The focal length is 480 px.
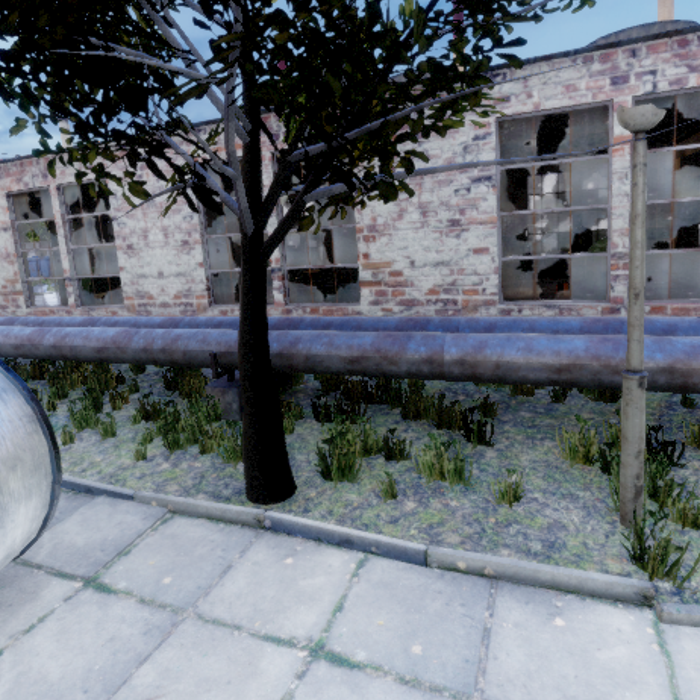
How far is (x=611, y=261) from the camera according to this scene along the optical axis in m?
7.75

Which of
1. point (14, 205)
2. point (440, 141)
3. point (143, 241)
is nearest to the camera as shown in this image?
point (440, 141)

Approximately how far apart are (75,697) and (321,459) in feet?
8.94

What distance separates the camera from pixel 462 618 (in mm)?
3418

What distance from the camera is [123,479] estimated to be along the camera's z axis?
5620 mm

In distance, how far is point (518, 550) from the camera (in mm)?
4038

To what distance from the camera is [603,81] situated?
7121mm

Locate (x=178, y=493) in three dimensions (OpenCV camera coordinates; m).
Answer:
(-1.82, 1.49, 5.25)

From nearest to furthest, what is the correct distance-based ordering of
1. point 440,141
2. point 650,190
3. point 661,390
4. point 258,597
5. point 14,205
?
point 258,597 < point 661,390 < point 440,141 < point 14,205 < point 650,190

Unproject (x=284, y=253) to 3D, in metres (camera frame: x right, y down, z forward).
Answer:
(-1.38, -2.05, 10.01)

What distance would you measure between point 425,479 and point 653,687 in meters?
2.53

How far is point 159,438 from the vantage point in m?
6.69

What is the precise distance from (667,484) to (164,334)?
21.3ft

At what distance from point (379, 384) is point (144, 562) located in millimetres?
4395

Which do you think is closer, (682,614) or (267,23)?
(267,23)

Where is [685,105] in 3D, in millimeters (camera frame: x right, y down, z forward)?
(6791, -4976, 9544)

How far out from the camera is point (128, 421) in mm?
7383

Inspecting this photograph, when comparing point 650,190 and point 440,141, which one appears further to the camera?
point 650,190

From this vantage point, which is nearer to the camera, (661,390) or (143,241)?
(661,390)

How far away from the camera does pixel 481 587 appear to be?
3.69 metres

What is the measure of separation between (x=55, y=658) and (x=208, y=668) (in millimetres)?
1062

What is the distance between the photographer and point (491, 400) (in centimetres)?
723

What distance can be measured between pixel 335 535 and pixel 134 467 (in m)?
2.99
